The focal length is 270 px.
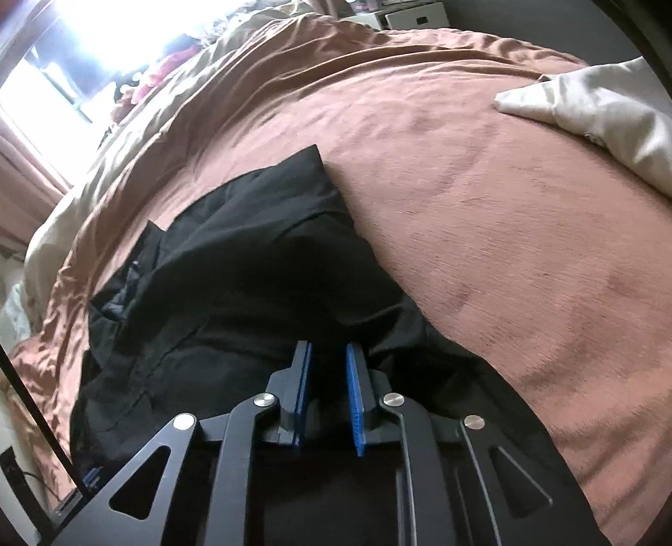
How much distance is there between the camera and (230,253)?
166mm

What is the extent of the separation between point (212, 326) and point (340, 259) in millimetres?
98

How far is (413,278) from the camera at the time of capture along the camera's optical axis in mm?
173

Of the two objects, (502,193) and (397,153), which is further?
(397,153)

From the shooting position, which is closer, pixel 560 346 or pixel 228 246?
pixel 560 346

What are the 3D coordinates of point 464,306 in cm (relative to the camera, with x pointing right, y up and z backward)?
(7.5, -1.9, -14.5)

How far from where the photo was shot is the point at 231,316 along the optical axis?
16.4 centimetres

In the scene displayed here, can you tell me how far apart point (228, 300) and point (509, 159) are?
245 millimetres

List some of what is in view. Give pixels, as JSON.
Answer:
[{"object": "pale pillow", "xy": [615, 116]}]

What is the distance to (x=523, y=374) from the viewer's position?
0.11m

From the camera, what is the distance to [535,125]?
181 mm

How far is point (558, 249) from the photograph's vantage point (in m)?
0.13

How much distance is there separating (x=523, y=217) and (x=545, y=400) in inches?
4.67

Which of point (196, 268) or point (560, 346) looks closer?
point (560, 346)

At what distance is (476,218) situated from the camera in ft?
0.56

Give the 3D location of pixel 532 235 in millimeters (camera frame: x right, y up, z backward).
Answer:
(128, 25, -142)

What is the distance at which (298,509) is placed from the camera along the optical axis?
101 mm

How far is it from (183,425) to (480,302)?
0.15 meters
